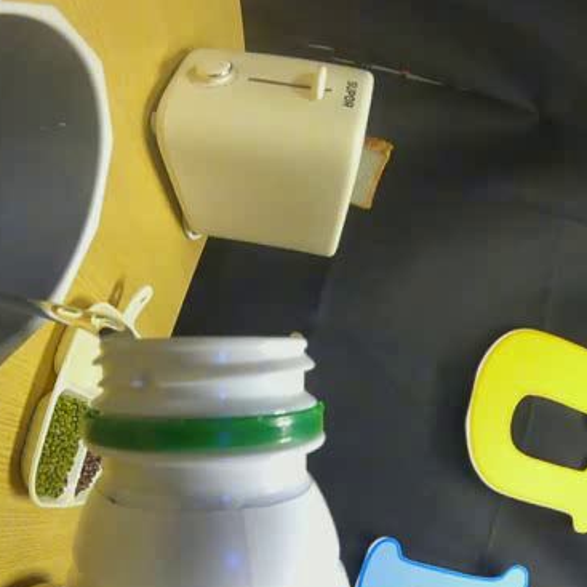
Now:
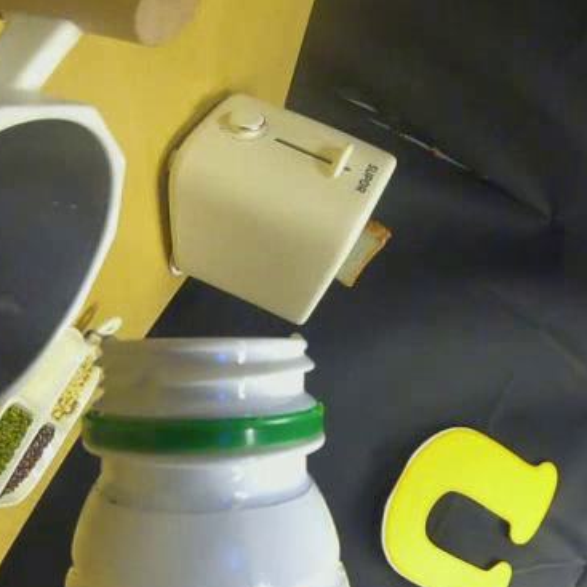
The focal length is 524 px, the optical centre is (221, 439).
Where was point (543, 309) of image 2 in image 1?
[561, 200]
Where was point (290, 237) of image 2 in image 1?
[294, 165]
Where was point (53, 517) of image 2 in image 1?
hidden
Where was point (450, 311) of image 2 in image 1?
[472, 219]
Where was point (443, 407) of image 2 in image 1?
[496, 311]
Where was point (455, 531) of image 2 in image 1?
[541, 436]
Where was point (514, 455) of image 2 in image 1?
[579, 346]
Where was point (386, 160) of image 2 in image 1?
[363, 76]
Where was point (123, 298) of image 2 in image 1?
[149, 267]
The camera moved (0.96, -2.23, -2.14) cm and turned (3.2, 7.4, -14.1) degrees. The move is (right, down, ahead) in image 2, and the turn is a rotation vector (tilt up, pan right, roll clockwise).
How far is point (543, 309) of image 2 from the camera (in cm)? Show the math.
Match in image 1: (561, 200)
Lens distortion: too large to triangulate
Depth ≈ 91.1 cm
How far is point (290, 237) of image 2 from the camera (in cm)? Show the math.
Match in image 1: (294, 165)
Lens distortion: too large to triangulate
Depth ≈ 40.1 cm
